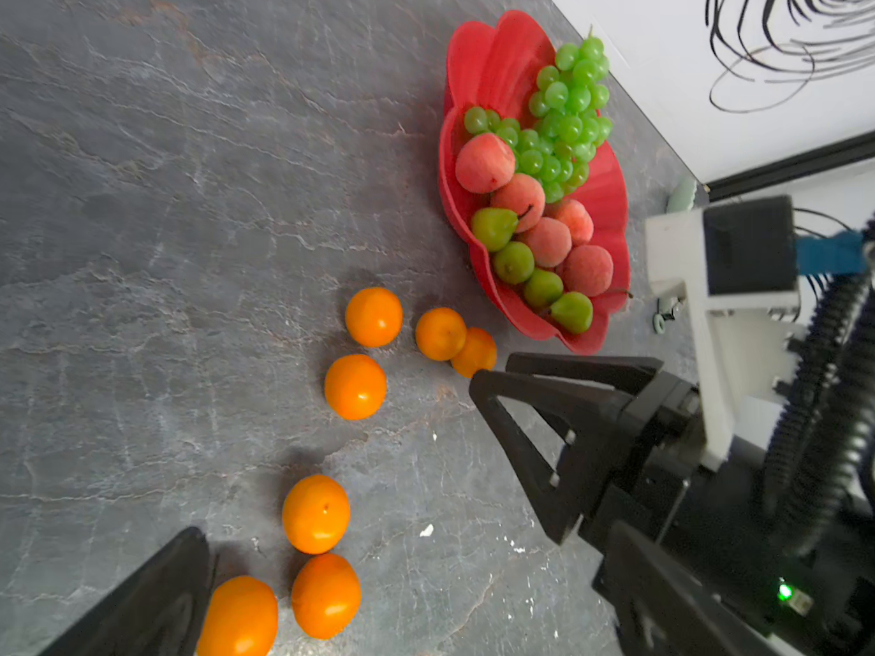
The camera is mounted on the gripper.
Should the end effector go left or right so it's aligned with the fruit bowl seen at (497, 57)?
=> Right, as far as I can tell.
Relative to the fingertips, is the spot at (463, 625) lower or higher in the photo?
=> In the photo, the spot at (463, 625) appears lower than the fingertips.
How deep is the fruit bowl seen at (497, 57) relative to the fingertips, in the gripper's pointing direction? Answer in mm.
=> I'd say 337 mm.
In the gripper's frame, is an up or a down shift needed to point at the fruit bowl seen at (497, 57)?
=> Move up.
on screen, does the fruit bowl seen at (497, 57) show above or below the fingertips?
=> In the photo, the fruit bowl seen at (497, 57) is above the fingertips.
